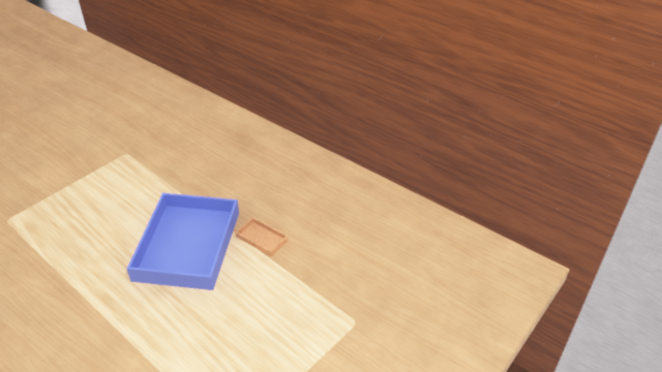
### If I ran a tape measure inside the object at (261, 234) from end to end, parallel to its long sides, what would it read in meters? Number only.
0.067

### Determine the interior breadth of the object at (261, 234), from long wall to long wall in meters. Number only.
0.037

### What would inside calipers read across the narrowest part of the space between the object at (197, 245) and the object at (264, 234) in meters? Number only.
0.007

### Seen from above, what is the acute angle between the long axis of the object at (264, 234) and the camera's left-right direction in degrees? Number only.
35

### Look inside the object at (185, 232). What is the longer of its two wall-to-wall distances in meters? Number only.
0.152

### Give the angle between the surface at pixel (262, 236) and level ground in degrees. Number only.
0

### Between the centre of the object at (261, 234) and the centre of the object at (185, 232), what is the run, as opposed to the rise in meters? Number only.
0.113

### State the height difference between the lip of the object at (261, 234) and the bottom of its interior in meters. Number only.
0.009

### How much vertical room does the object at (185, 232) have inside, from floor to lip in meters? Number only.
0.025

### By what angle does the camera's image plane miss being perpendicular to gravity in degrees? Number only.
48

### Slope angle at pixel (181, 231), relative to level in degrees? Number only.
0

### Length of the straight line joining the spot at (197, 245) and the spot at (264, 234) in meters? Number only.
0.104

